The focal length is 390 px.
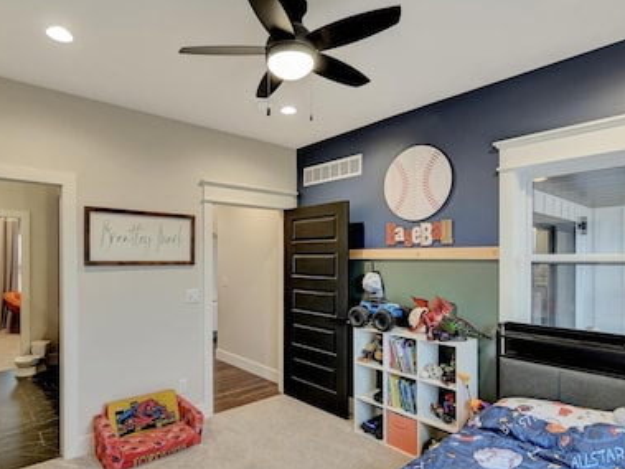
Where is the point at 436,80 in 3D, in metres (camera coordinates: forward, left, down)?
(2.78, -0.83, -1.04)

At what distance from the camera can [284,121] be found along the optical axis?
3.48m

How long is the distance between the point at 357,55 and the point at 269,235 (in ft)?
8.54

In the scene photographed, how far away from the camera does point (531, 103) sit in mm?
2677

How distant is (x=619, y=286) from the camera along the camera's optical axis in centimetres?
245

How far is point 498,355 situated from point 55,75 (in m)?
3.48

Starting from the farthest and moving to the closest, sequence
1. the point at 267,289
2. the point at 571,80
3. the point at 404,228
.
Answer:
the point at 267,289 > the point at 404,228 > the point at 571,80

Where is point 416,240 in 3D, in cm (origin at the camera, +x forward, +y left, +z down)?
(325, -84, 6)

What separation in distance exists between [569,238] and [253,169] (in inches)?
106

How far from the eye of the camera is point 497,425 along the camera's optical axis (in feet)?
6.82

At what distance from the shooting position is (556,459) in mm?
1803

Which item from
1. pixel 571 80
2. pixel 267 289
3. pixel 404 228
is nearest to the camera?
pixel 571 80

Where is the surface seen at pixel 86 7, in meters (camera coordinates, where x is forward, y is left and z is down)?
(1.93, 1.11, -1.10)

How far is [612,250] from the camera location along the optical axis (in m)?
2.50

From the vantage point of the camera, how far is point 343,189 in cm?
387

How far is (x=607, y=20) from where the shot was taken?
2141mm

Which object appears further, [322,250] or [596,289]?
[322,250]

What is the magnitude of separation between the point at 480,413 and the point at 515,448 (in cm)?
31

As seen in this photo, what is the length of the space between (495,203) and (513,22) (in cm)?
114

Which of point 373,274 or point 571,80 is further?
point 373,274

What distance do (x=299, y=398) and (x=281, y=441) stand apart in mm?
920

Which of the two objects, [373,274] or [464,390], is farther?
[373,274]

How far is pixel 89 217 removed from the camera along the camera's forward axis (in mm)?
2861
